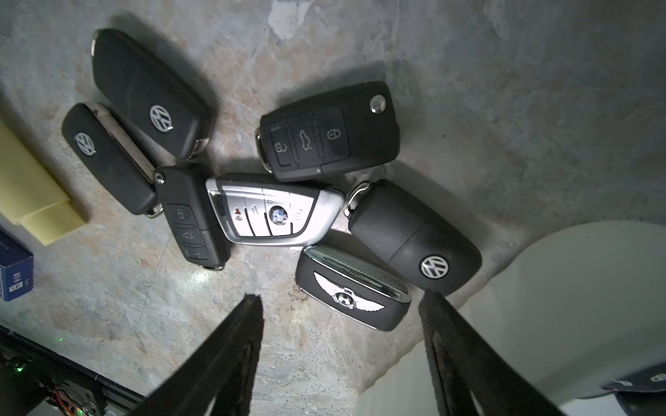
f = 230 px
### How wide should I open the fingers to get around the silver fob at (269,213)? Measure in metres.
0.035 metres

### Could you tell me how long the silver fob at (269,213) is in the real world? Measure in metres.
0.071 metres

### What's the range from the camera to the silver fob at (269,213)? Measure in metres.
0.124 metres

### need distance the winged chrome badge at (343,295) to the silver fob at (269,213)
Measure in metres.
0.059 metres

